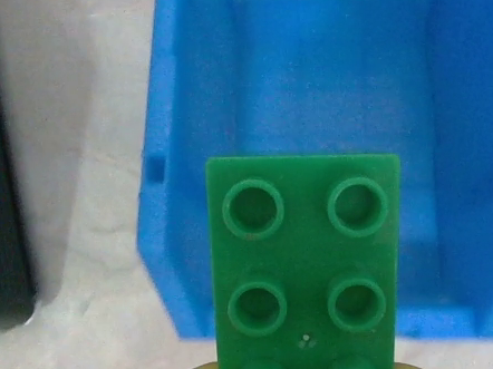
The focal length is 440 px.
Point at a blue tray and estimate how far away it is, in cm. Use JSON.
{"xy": [433, 61], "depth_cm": 27.1}
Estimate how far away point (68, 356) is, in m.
0.261
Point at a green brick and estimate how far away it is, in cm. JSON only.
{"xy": [303, 226], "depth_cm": 7.3}
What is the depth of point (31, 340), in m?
0.264
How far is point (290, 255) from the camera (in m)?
0.074
